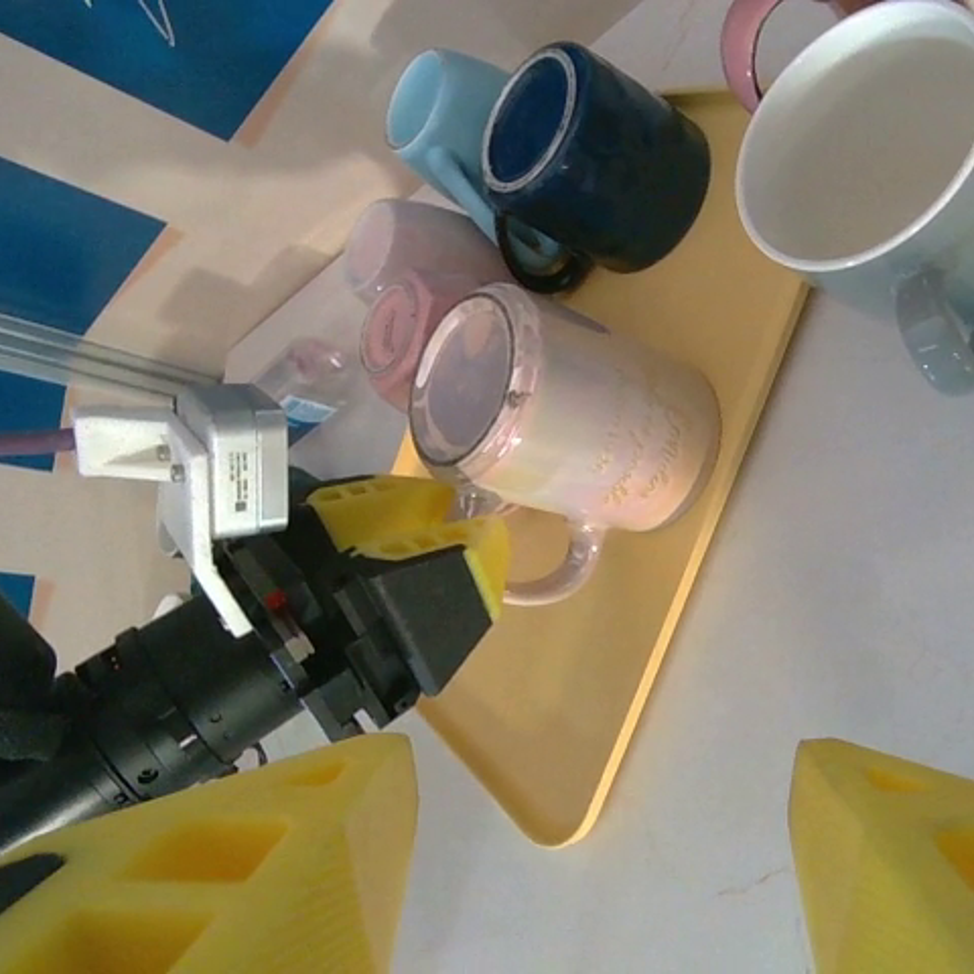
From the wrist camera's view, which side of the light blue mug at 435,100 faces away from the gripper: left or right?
left
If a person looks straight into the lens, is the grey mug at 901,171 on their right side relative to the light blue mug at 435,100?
no
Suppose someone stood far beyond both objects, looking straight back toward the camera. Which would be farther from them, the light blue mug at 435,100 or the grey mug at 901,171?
the grey mug
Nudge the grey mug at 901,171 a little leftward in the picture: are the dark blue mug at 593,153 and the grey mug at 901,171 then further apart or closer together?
closer together
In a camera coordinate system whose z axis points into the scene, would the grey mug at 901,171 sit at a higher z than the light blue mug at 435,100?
no
